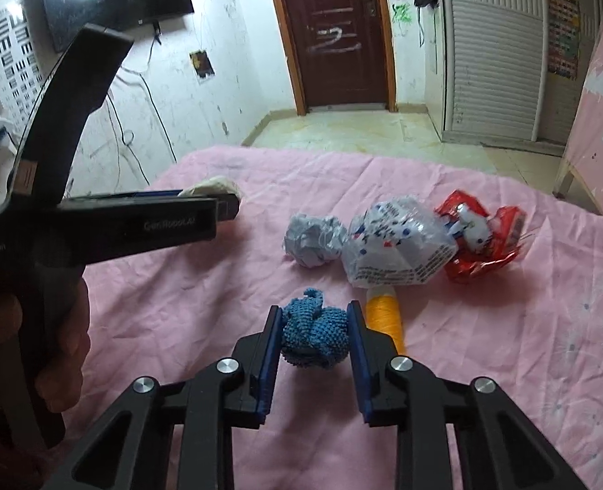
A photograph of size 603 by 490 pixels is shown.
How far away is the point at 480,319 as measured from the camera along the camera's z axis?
128mm

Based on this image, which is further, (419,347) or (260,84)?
(260,84)

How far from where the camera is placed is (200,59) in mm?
1383

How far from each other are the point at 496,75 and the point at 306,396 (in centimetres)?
202.2

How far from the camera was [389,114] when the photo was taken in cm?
212.8

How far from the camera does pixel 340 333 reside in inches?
4.46

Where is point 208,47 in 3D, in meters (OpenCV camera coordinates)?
(-0.630, -1.296, 1.433)

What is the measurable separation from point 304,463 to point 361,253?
0.106 metres

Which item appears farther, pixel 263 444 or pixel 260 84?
pixel 260 84

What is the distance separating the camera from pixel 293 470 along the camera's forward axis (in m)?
0.096

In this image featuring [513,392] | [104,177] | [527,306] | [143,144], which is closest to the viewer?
[513,392]

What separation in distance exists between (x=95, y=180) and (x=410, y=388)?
119.8cm

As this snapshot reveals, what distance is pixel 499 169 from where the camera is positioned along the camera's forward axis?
1389mm

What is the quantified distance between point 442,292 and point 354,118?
7.671 feet

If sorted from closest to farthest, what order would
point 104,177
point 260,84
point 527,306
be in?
point 527,306, point 104,177, point 260,84

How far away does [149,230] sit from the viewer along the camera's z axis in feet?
0.321

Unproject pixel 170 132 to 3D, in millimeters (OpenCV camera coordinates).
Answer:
(-691, -589, 1266)

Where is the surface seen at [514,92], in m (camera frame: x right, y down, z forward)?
(1.407, -1.021, 1.243)

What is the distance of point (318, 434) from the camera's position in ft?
0.351

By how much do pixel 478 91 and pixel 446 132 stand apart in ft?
1.287

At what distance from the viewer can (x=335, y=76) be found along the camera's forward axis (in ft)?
6.897

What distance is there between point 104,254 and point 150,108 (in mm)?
1378

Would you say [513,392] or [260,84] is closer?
[513,392]
